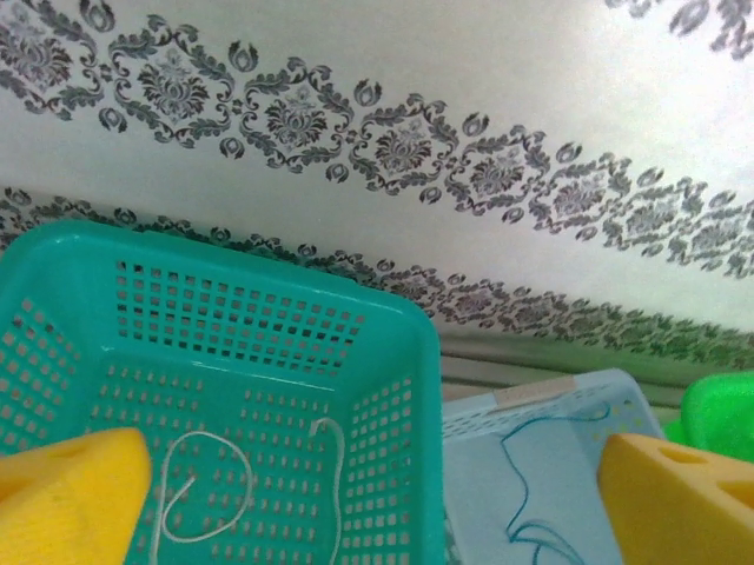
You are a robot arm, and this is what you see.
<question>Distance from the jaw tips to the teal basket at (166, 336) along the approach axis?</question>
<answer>22 cm.</answer>
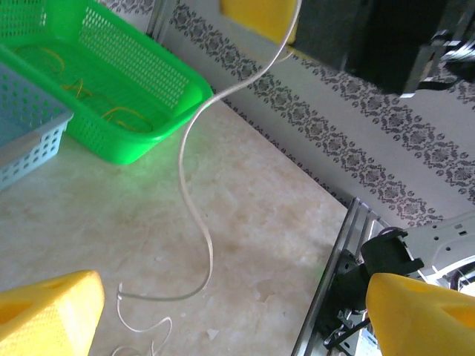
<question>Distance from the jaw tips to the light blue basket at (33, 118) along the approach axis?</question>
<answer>32 cm.</answer>
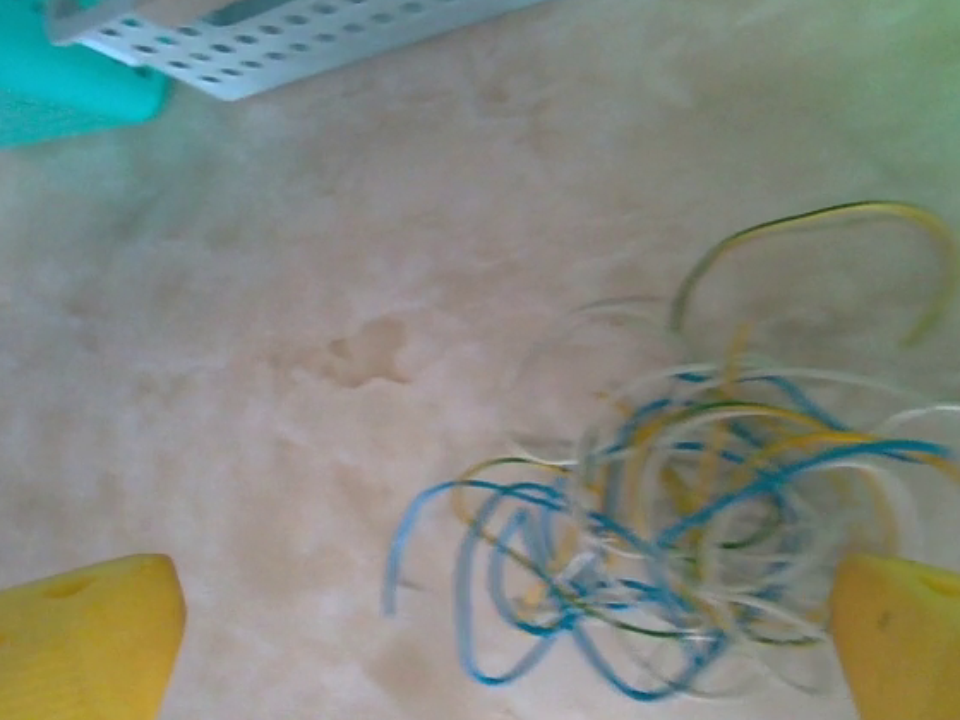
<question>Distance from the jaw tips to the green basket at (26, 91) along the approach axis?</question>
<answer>25 cm.</answer>
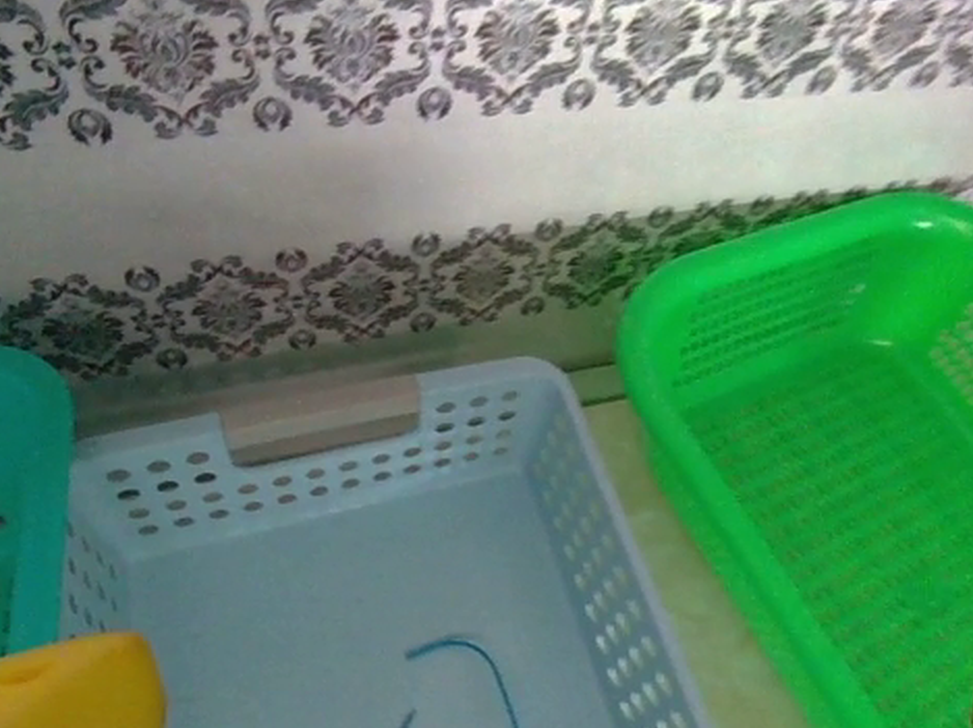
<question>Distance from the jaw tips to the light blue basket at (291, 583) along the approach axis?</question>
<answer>22 cm.</answer>
